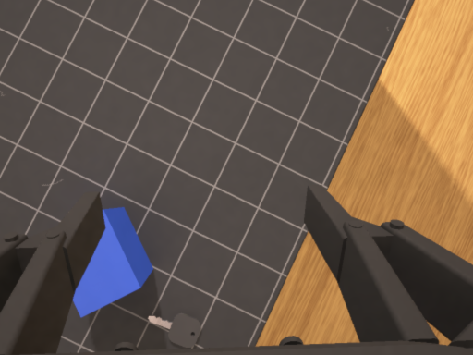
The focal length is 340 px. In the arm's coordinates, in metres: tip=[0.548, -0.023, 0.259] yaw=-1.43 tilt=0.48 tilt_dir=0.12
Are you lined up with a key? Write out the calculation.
Key: pixel (180, 328)
Spot straight below the gripper: (202, 203)
Error right in the picture ~ -0.024 m
Error up in the picture ~ -0.118 m
Picture right, in the arm's axes = (cos(yaw), sin(yaw)) = (cos(-1.43), sin(-1.43)) = (0.140, -0.990)
Picture up, in the arm's axes = (-sin(yaw), cos(yaw)) = (0.990, 0.140)
Move = error right * picture right + error up * picture up = -0.024 * (0.140, -0.990) + (-0.118) * (0.990, 0.140) = (-0.120, 0.007) m
Target = tip + move = (0.548, -0.023) + (-0.120, 0.007) = (0.428, -0.016) m
Length of the move = sqrt((-0.120)**2 + 0.007**2) = 0.120 m
Lined up (within 0.02 m)? 0.120 >= 0.02, so no
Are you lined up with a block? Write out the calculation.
Block: pixel (113, 264)
Spot straight below the gripper: (202, 203)
Error right in the picture ~ -0.070 m
Error up in the picture ~ -0.044 m
Picture right, in the arm's axes = (cos(yaw), sin(yaw)) = (cos(-1.43), sin(-1.43)) = (0.140, -0.990)
Picture up, in the arm's axes = (-sin(yaw), cos(yaw)) = (0.990, 0.140)
Move = error right * picture right + error up * picture up = -0.070 * (0.140, -0.990) + (-0.044) * (0.990, 0.140) = (-0.053, 0.063) m
Target = tip + move = (0.548, -0.023) + (-0.053, 0.063) = (0.495, 0.040) m
Length of the move = sqrt((-0.053)**2 + 0.063**2) = 0.082 m
Lined up (within 0.02 m)? 0.082 >= 0.02, so no
